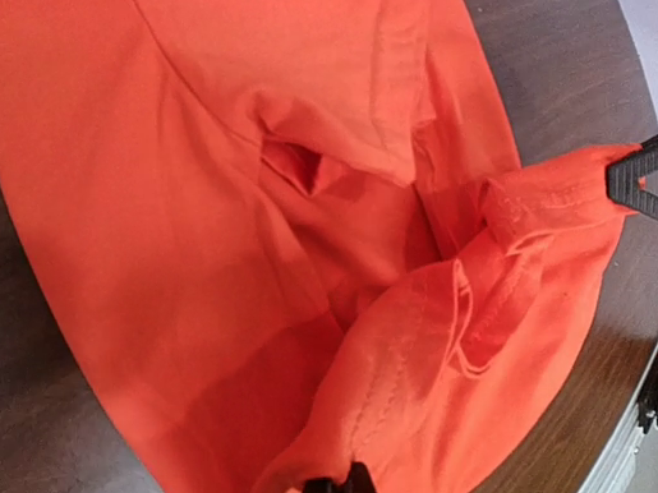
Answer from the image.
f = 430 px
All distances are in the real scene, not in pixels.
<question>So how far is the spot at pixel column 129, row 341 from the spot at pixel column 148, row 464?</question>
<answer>4.6 cm</answer>
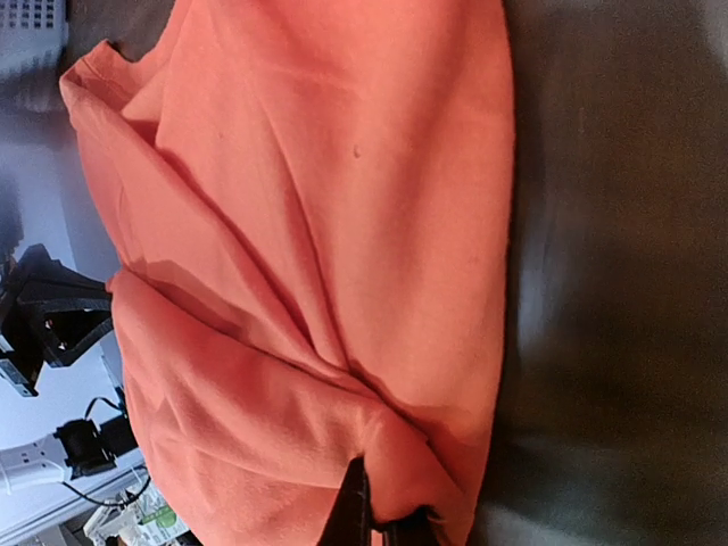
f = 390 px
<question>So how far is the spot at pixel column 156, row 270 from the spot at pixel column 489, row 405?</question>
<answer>15.8 cm</answer>
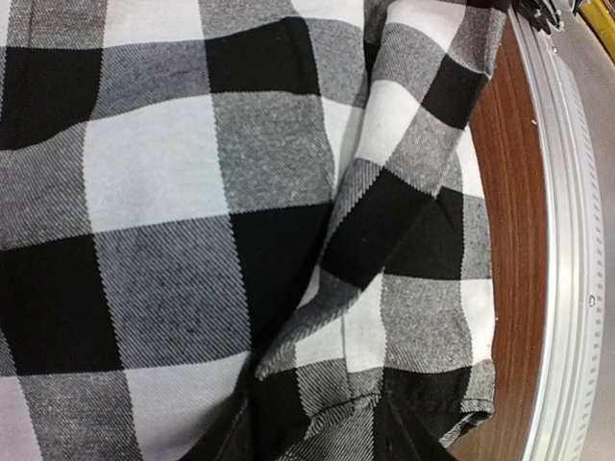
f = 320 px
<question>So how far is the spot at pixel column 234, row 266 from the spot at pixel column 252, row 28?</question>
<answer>9.4 cm</answer>
